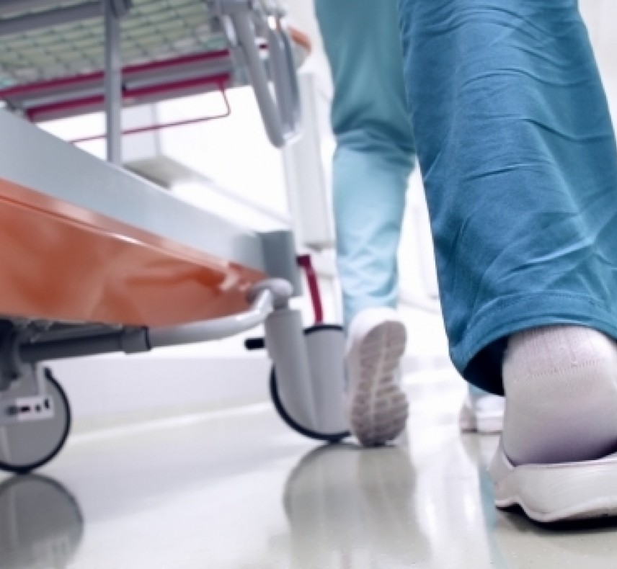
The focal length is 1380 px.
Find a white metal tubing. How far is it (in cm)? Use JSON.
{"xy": [215, 325], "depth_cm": 226.9}
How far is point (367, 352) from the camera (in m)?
2.306
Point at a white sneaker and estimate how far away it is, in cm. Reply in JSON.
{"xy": [376, 376], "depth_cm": 235.4}
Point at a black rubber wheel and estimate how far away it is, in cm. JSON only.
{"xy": [287, 416], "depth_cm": 276.1}
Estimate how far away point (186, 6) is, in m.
2.300
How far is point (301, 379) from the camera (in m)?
2.667
